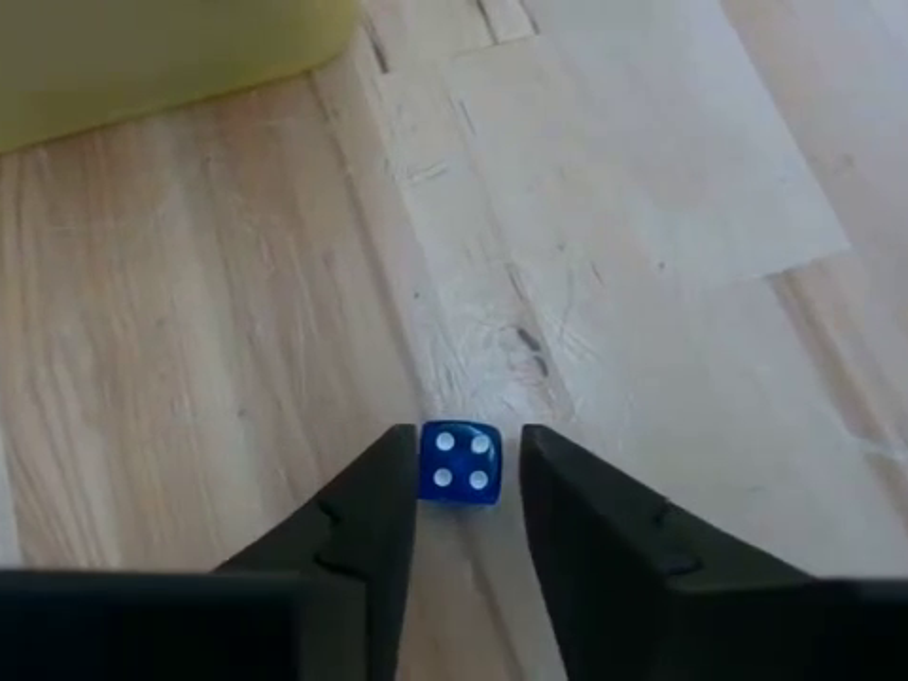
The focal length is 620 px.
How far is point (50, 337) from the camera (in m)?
0.120
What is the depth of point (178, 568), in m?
0.109
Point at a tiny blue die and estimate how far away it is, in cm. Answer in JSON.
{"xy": [458, 443], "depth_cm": 10.5}
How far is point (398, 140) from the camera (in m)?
0.134
